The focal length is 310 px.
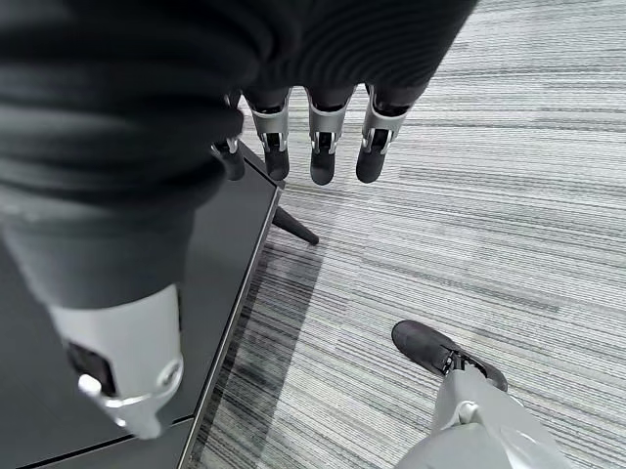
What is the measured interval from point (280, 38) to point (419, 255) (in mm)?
600

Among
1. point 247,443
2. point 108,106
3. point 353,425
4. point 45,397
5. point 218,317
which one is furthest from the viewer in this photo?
point 247,443

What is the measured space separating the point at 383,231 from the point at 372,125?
53.5cm

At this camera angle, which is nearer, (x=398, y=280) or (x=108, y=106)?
(x=108, y=106)

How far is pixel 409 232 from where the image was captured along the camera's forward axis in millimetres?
630

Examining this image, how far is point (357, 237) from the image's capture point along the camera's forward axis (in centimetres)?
67.6

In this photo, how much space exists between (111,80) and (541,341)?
625 millimetres

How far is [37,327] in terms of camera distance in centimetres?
27.0

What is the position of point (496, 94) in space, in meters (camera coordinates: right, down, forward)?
(0.404, -0.317, 0.633)

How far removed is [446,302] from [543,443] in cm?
37.5

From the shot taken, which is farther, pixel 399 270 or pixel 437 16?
pixel 399 270

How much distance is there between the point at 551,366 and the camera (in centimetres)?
47.2

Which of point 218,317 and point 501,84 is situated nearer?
point 218,317

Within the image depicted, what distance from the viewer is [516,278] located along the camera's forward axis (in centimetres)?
52.4

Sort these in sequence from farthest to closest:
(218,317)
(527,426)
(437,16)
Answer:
(218,317) → (527,426) → (437,16)

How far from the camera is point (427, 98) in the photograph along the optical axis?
69.8cm

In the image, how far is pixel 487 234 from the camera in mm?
563

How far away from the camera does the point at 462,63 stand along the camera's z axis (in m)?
0.686

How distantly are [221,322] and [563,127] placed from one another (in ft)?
2.266

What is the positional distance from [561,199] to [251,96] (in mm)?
621

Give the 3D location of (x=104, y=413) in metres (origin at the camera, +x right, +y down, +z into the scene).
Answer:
(-0.212, 0.180, 0.337)

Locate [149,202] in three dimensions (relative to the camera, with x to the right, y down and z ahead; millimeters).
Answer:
(-27, -8, 56)

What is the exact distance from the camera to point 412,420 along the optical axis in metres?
0.534
